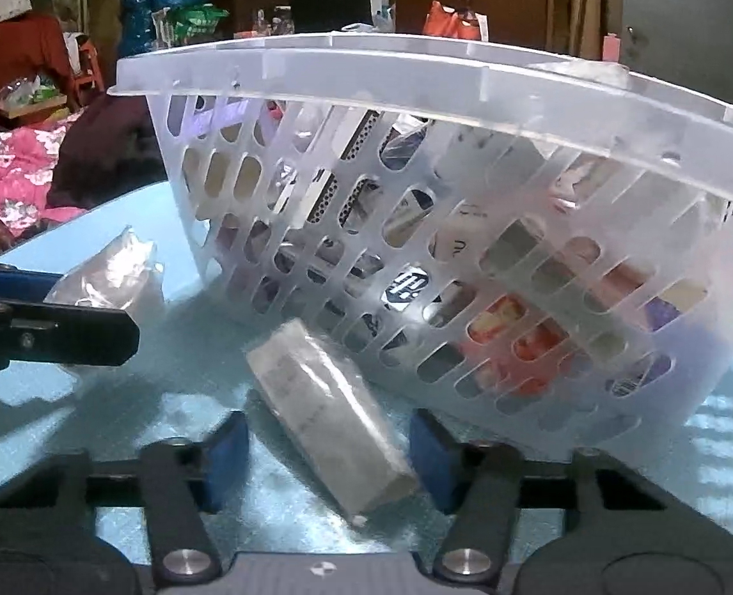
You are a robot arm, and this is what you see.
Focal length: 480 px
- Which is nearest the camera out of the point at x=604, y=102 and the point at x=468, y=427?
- Between the point at x=604, y=102 and the point at x=468, y=427, the one that comes first in depth is the point at x=604, y=102.
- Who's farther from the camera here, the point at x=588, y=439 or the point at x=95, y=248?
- In terms of distance to the camera, between the point at x=588, y=439 and the point at x=95, y=248 the larger belongs to the point at x=95, y=248.
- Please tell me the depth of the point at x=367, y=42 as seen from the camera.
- The point at x=367, y=42 appears at a camera distance of 28.9 centimeters.
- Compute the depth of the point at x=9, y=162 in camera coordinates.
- The distance from the camera to the point at x=9, y=162 is 114.8 centimeters.
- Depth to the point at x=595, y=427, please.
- In camera coordinates, the point at x=595, y=427 has a depth of 15.0 centimeters.
